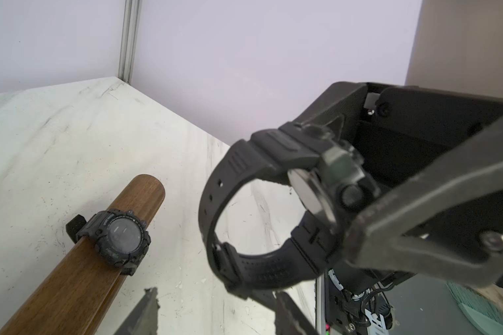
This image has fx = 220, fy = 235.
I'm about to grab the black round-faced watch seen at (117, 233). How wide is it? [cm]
Approx. 6.5 centimetres
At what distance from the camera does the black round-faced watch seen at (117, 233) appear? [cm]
Approx. 22.0 centimetres
